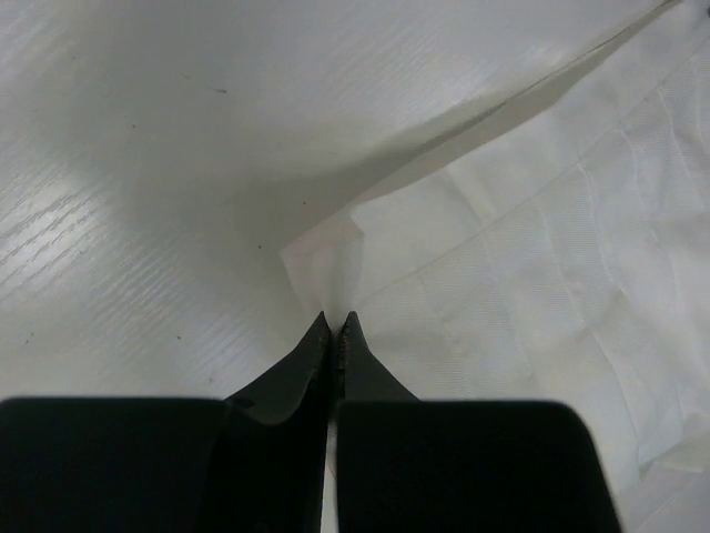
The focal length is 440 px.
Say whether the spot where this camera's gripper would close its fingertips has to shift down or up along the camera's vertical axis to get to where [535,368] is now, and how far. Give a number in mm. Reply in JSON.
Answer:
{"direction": "down", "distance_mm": 35}

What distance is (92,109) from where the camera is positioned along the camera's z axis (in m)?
0.152

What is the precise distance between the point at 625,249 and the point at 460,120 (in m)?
0.121

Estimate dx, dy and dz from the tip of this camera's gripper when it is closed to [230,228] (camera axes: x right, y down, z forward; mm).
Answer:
(-47, -35, 36)

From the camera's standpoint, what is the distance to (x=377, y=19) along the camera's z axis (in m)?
0.177

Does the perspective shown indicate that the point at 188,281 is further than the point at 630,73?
No

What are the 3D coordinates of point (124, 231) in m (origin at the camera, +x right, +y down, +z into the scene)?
(-0.091, -0.015, 0.170)

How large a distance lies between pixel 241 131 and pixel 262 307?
7.9 cm

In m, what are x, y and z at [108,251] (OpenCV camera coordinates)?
(-0.097, -0.008, 0.171)

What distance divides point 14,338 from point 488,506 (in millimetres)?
200

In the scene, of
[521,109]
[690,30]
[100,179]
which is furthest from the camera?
[690,30]

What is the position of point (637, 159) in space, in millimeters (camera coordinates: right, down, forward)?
(153, -60, 234)

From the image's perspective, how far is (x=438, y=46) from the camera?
0.191 metres

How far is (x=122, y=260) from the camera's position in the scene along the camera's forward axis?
174 millimetres

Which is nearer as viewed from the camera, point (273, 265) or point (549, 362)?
point (273, 265)

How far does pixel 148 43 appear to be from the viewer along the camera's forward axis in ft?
0.496

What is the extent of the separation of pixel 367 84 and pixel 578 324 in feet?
0.540

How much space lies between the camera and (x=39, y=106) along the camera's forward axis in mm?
146

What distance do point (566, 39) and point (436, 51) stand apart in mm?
74

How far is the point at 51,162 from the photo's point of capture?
0.153 metres

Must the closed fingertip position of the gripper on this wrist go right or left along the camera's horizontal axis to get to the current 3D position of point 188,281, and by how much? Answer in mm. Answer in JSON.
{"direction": "left", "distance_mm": 66}

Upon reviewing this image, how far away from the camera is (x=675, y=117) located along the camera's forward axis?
0.252 metres

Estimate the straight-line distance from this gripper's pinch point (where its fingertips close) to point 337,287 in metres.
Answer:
0.039

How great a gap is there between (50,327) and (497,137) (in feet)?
0.701

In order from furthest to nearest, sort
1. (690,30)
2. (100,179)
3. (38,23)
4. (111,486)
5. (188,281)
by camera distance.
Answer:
(690,30) > (188,281) > (100,179) > (38,23) > (111,486)

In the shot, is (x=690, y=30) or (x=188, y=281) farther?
(x=690, y=30)

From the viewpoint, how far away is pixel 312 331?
0.123 m
